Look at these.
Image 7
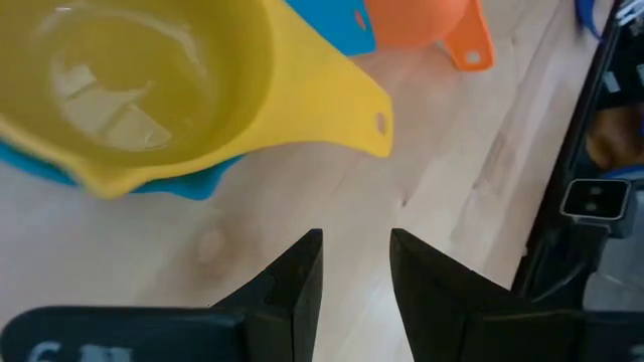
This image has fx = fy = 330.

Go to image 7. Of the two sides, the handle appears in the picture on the right.
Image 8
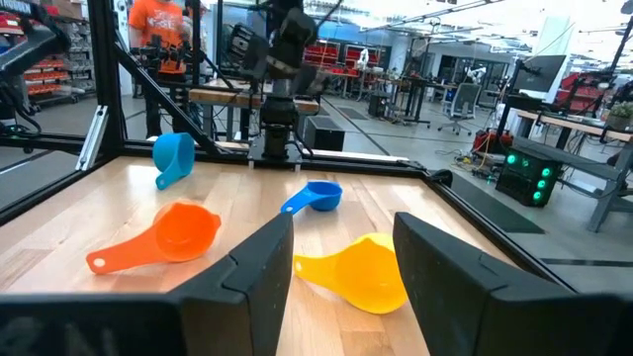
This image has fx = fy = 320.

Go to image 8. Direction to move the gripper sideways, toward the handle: left.
